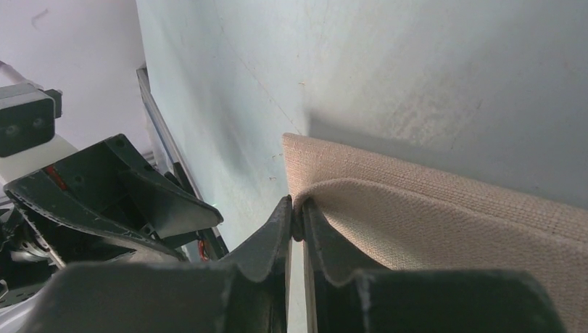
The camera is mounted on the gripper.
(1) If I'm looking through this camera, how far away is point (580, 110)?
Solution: around 6.7 cm
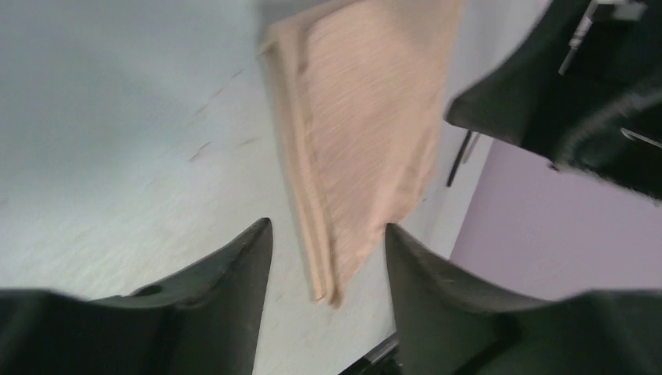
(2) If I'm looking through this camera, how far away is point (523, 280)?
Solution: around 77.4 cm
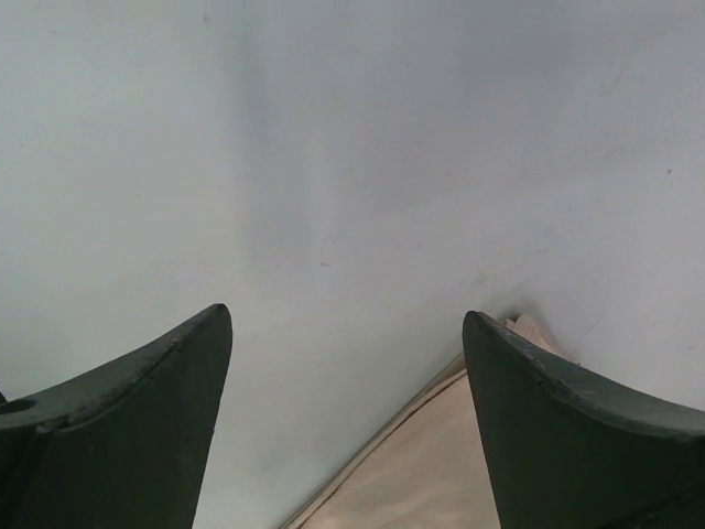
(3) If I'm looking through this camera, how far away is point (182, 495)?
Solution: around 10.9 cm
